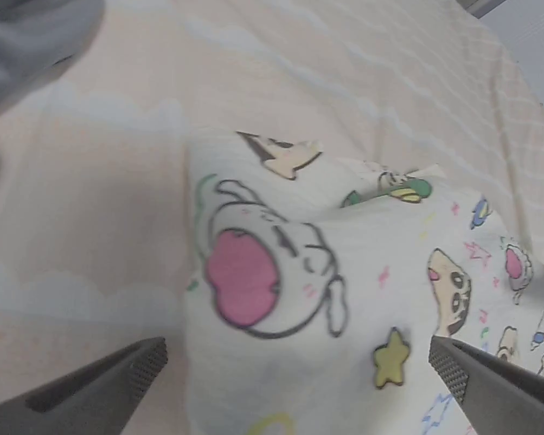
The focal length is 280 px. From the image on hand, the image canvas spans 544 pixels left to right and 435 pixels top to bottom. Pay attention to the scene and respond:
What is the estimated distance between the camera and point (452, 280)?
0.407ft

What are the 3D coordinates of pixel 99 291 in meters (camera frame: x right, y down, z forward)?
(-0.060, 0.026, 0.090)

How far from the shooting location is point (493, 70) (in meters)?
0.577

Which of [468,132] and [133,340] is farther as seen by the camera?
[468,132]

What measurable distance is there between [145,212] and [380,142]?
172 mm

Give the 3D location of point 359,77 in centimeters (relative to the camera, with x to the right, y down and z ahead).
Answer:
(7.4, -12.0, 21.7)

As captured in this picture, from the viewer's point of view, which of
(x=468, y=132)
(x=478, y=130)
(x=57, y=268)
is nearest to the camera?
(x=57, y=268)

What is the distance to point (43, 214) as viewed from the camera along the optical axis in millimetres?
86

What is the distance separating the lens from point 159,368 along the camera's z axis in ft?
0.292

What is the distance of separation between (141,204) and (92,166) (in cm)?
2.5

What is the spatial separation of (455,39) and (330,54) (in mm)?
678

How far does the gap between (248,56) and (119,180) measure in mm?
110

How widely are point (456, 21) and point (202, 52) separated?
93.8 centimetres

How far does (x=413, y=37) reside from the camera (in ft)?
1.179

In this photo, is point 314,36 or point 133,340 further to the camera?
point 314,36

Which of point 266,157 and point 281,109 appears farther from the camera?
point 281,109

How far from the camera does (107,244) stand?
9.5 centimetres

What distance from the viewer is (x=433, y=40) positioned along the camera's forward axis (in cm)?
43.2

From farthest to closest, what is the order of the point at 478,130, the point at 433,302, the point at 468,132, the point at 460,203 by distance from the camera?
the point at 478,130
the point at 468,132
the point at 460,203
the point at 433,302

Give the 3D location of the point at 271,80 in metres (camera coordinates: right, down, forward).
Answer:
(-0.001, -0.083, 0.161)

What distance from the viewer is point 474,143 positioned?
337 millimetres

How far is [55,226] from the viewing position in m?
0.087

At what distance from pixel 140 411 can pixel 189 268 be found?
0.056 meters
